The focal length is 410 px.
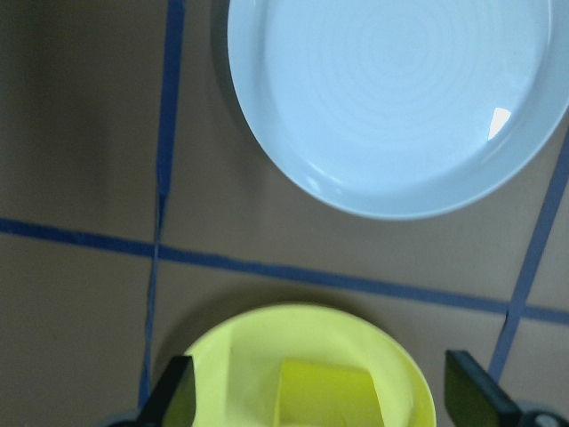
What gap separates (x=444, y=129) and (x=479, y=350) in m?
0.15

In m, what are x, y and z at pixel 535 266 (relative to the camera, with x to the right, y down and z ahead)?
(0.164, 0.035, 0.271)

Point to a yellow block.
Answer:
(324,395)

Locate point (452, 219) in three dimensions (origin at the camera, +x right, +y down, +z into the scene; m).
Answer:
(0.105, 0.004, 0.263)

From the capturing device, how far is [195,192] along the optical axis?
0.26 meters

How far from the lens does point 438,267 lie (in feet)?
0.88

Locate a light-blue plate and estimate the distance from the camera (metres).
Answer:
(391, 89), 0.244 metres

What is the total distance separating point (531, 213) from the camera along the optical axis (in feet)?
0.84

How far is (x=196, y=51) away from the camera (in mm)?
239

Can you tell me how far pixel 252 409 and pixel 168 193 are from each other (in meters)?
0.17

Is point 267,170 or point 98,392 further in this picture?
point 98,392

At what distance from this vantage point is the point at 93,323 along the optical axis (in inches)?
11.32

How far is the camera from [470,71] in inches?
9.48

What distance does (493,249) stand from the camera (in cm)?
26.5

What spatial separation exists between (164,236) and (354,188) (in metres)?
0.13

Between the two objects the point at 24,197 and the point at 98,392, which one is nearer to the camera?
the point at 24,197

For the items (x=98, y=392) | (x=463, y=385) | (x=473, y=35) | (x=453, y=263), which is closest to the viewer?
(x=463, y=385)

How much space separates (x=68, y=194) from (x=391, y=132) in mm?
208

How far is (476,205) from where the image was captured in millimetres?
260

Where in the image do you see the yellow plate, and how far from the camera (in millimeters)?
[232, 357], 291 millimeters
